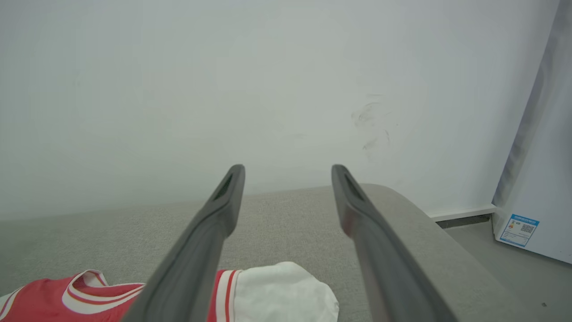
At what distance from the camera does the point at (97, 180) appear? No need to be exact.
Roughly 593 millimetres.
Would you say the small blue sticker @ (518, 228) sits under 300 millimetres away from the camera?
No.
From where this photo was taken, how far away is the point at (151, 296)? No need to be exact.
Roughly 54 millimetres.
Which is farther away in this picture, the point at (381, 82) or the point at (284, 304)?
The point at (381, 82).
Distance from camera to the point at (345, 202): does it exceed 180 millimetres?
No.
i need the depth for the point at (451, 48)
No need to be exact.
Roughly 562 millimetres.
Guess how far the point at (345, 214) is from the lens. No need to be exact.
Roughly 84 millimetres.
